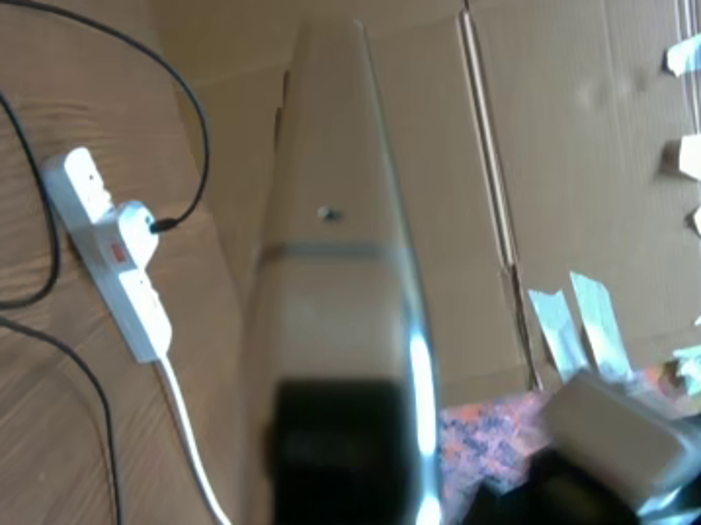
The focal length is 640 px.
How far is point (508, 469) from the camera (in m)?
1.13
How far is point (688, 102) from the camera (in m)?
0.93
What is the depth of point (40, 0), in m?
0.58
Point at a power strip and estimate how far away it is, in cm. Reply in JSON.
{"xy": [110, 231], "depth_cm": 52.9}
